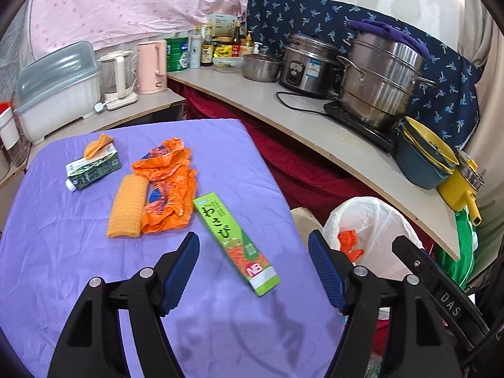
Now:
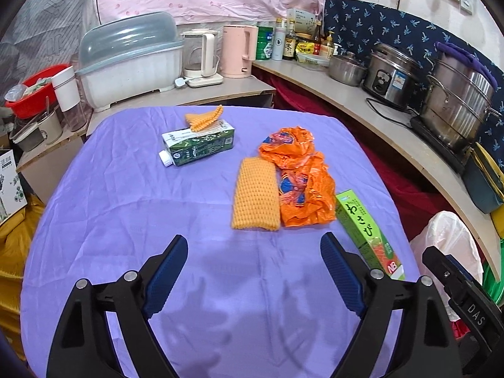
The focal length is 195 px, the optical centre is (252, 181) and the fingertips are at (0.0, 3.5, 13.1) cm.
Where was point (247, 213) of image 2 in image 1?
[114, 224]
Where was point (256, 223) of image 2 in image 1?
[120, 232]
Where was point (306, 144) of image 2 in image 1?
[171, 154]
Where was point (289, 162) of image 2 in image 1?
[156, 174]
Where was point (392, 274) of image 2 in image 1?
[254, 277]
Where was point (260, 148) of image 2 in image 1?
[132, 165]
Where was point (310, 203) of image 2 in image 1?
[165, 210]
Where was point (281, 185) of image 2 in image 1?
[150, 196]
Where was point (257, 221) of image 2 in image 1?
[120, 230]
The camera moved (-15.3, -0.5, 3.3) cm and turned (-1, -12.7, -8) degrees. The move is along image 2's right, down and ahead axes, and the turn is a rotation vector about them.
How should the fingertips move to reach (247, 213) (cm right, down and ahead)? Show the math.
In image 1: (114, 224)
Lens distortion: too large to triangulate
Depth by eye ≈ 24.8 cm
Right of the camera = (x − centre x) × depth ÷ focal length = (247 − 252) × 24.8 ÷ 195 = -0.6 cm
Down from the camera = (y − centre y) × depth ÷ focal length = (213 − 181) × 24.8 ÷ 195 = 4.1 cm
Offset = (right, down, depth) − fingertips = (-0.6, 4.1, 24.8) − (0.0, 3.5, 13.1) = (-0.6, 0.6, 11.7) cm
Between the fingers? no
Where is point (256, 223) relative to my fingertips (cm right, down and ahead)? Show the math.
In image 1: (120, 232)
Lens distortion: too large to triangulate
Depth by eye ≈ 23.8 cm
Right of the camera ≈ 0.5 cm
Down from the camera ≈ 5.3 cm
Offset = (right, down, depth) − fingertips = (0.5, 5.3, 23.8) − (0.0, 3.5, 13.1) = (0.5, 1.8, 10.7) cm
Between the fingers? no
